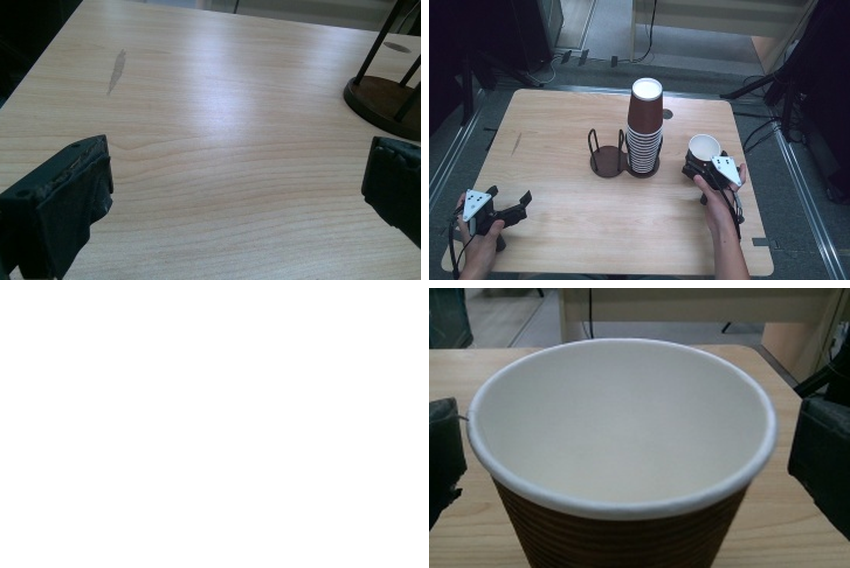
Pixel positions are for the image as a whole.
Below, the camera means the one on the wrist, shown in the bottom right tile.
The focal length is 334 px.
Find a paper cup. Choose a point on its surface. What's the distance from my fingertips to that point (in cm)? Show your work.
Where the fingertips would meet: at (624, 409), depth ≈ 11.2 cm
Paper cup: at (619, 437), depth ≈ 14.4 cm
Ahead = object depth - fingertip depth = 14.4 - 11.2 = 3.2 cm
Right of the fingertips ≈ 0.0 cm
Down from the fingertips ≈ 1.4 cm
Straight-line distance = sqrt(ahead^2 + right^2 + down^2) = sqrt(3.2^2 + 0.0^2 + 1.4^2) = 3.5 cm
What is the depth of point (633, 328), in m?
2.311
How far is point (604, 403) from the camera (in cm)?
14.1
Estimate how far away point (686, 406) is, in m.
0.129
